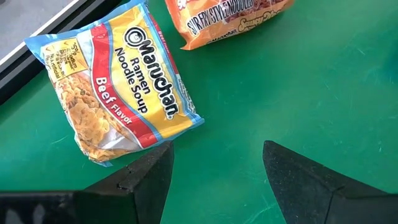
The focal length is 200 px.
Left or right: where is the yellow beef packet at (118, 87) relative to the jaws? Left.
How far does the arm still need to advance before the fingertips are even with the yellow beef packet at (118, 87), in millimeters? About 85 mm.
